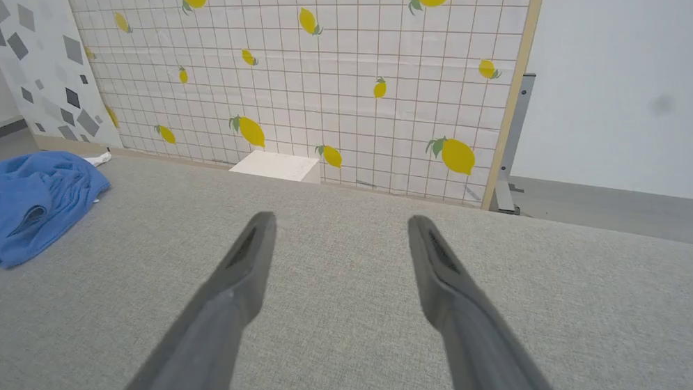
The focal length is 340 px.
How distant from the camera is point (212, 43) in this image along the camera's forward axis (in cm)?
91.4

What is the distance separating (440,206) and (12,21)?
61.59 inches

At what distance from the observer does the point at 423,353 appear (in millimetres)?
236

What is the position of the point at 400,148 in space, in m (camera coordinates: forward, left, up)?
(0.910, -0.143, 0.121)

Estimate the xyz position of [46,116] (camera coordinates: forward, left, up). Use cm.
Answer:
(129.7, 121.0, 31.6)

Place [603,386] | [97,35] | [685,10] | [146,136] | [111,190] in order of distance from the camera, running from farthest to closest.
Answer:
[146,136] > [97,35] > [685,10] > [111,190] > [603,386]

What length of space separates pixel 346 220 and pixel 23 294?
0.992ft

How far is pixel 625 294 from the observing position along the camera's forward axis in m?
0.289

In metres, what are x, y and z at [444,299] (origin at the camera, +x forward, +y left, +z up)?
(0.082, -0.023, -0.024)

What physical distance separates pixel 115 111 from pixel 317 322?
1.263m

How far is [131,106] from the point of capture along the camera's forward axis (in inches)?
44.32

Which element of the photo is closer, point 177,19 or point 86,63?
point 177,19

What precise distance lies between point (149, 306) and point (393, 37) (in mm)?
726

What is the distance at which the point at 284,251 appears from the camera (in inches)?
12.78

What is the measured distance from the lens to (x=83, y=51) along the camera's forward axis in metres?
1.056

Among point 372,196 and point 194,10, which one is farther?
point 194,10

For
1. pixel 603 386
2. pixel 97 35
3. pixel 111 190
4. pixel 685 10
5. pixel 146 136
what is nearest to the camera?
pixel 603 386

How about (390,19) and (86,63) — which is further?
(86,63)

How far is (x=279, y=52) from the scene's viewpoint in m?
0.871

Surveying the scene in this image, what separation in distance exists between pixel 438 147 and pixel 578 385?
70.6cm

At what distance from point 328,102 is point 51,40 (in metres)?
1.001

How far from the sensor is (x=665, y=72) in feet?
2.669

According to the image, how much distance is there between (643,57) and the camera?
2.669 ft
